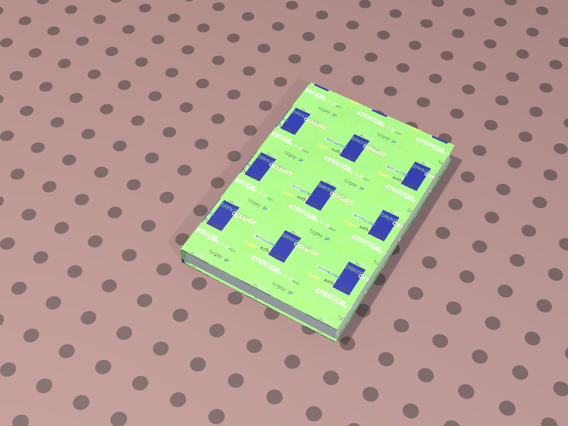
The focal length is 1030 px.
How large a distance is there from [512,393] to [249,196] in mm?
246

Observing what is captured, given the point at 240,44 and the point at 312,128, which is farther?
the point at 240,44

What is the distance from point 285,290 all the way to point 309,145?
13.7 cm

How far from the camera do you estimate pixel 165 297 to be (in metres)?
0.77

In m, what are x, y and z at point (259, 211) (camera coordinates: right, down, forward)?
(-0.019, -0.001, 0.792)

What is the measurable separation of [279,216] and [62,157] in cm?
19.4

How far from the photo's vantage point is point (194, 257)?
77.4cm

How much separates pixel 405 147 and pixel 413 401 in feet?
0.70

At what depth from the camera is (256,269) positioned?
0.76 meters

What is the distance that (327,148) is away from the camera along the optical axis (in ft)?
2.72

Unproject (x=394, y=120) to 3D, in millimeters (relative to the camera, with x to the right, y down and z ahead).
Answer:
(91, -76, 845)

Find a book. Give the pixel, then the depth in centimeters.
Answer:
(319, 209), 79.3 centimeters

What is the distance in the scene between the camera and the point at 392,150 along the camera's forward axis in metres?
0.83

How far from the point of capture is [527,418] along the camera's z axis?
715mm

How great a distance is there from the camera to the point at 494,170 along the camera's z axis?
2.757 ft

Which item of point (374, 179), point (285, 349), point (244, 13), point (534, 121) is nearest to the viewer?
point (285, 349)

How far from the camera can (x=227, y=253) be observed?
0.77m
